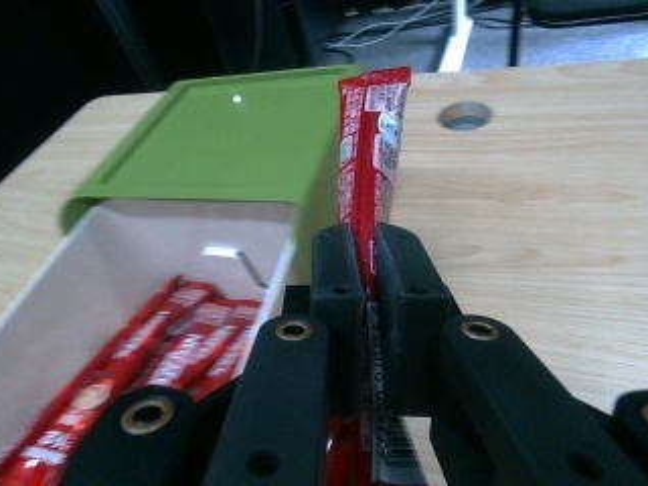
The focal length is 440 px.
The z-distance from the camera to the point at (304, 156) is 8.3 in.
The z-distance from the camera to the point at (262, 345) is 2.7 in.
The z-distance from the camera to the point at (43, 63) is 40.9 in.
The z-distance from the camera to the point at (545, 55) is 59.0 in.
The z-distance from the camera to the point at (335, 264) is 3.5 in.
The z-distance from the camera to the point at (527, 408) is 2.2 in.
